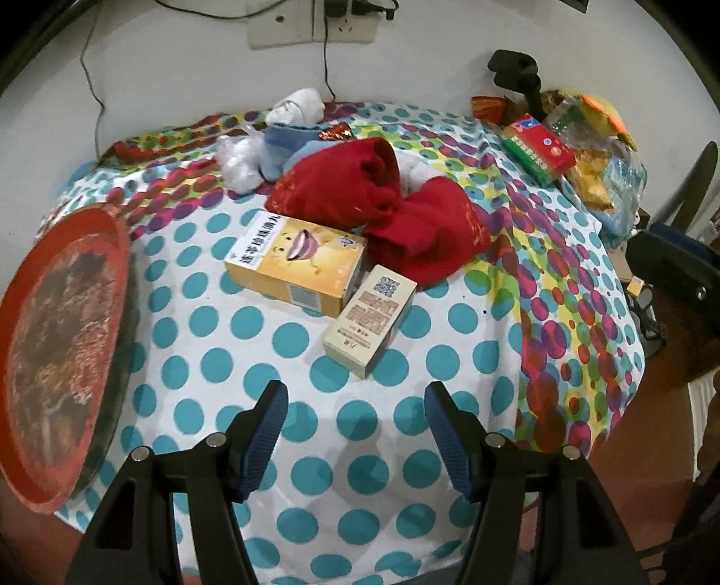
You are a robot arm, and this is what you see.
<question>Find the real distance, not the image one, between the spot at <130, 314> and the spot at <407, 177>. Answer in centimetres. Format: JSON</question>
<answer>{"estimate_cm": 25.7}</answer>
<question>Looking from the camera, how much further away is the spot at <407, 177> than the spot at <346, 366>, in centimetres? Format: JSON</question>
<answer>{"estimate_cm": 4.7}</answer>
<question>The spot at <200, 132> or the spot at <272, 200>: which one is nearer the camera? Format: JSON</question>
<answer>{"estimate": "spot at <272, 200>"}</answer>
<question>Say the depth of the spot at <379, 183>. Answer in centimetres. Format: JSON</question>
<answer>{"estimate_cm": 16.8}</answer>
